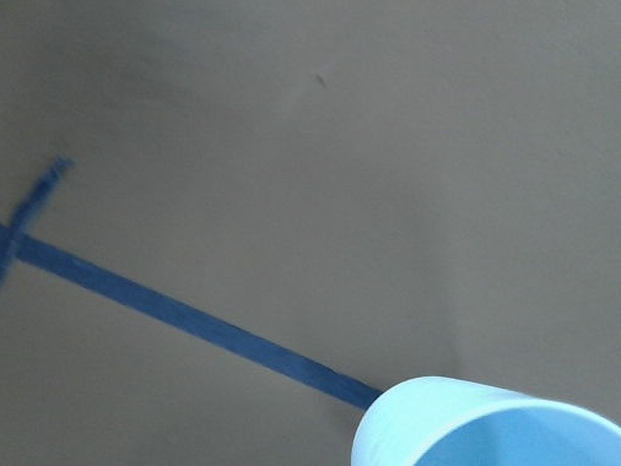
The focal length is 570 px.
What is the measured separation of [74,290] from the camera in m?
0.222

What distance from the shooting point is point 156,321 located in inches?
8.85

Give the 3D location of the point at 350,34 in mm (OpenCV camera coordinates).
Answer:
(16, -81, 229)

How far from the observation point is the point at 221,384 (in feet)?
0.744

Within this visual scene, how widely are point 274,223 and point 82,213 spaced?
74 mm

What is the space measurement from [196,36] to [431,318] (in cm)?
14.7

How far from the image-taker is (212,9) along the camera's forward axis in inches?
8.85

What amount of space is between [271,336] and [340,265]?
39 mm

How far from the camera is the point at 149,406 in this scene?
225mm

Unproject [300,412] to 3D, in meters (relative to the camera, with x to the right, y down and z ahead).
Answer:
(-0.004, 0.071, 0.229)

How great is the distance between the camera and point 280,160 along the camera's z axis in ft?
0.747

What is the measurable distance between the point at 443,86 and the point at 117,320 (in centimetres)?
16.0

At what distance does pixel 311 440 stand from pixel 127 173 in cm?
12.8

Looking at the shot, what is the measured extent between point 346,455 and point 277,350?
5.0cm

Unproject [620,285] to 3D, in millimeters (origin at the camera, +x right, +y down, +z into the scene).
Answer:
(130, 22, 238)

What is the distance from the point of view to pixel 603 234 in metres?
0.238

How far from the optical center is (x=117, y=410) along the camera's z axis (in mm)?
224

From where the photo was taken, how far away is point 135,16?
223 mm
